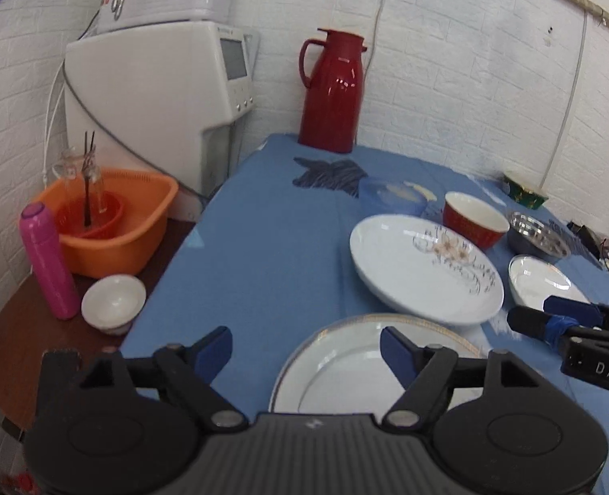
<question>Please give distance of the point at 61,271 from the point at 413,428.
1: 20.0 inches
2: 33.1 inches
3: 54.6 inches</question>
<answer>1</answer>
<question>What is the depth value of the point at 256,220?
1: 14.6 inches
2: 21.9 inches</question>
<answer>1</answer>
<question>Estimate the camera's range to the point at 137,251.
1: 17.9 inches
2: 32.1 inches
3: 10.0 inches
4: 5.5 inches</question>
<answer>1</answer>
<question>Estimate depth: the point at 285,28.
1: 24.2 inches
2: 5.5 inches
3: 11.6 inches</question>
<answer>1</answer>
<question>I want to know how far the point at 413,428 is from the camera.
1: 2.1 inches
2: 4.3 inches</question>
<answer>1</answer>
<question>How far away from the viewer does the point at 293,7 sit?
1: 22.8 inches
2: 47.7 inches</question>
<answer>1</answer>
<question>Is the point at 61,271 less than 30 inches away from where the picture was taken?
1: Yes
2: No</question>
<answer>1</answer>
